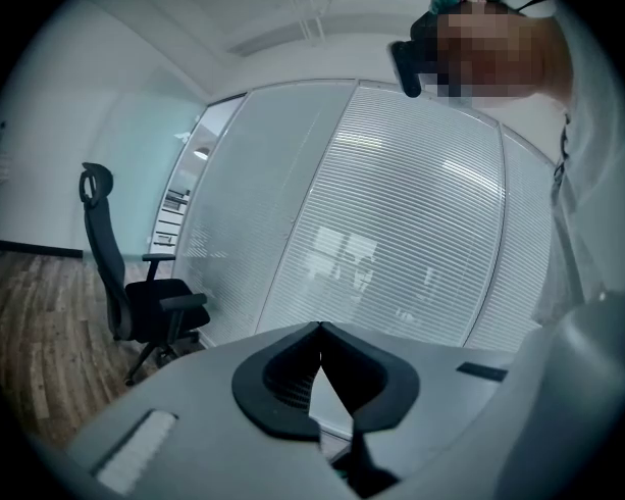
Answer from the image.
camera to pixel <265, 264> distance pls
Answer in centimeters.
90.6

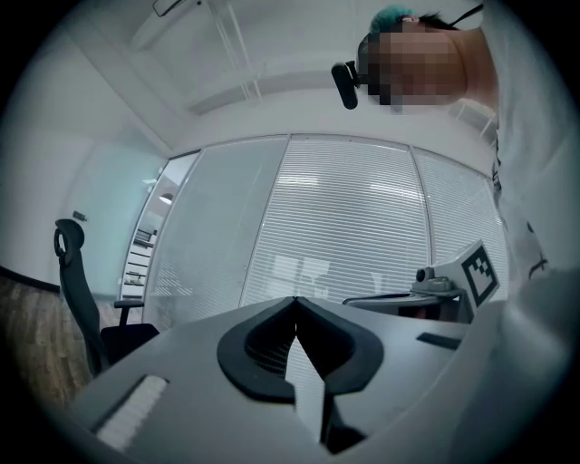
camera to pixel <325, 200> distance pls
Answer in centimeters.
86.3

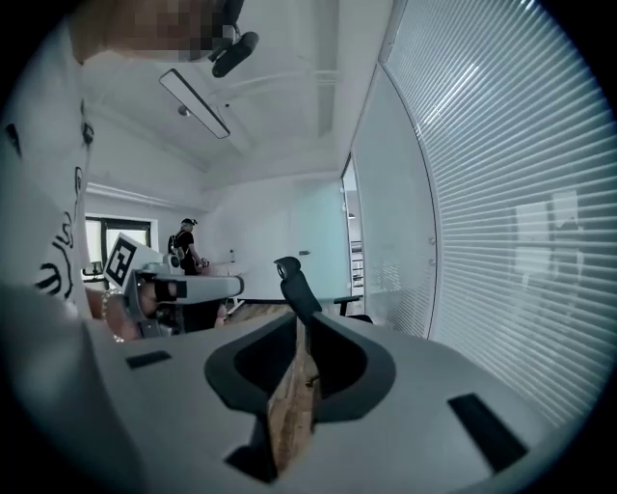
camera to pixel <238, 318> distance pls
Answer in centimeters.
227.0

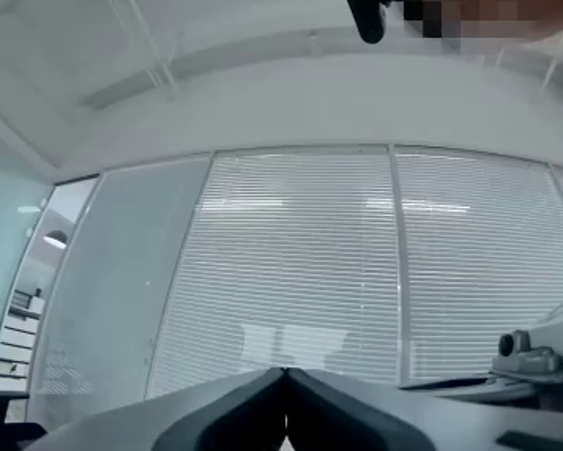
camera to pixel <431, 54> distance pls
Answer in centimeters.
163.3

